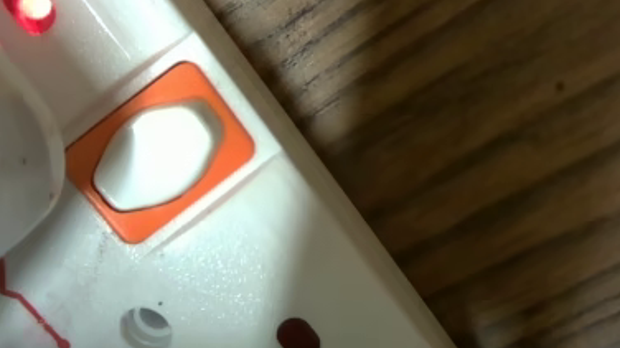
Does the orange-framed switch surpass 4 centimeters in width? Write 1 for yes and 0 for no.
0
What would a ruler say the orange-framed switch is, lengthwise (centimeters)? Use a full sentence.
The true length of the orange-framed switch, not its pixel size, is 2.2 centimeters.
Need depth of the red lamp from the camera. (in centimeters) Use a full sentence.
The depth of the red lamp is 6.4 centimeters.
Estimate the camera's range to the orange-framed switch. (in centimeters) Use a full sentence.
Looking through the camera, the orange-framed switch is about 6.9 centimeters away.
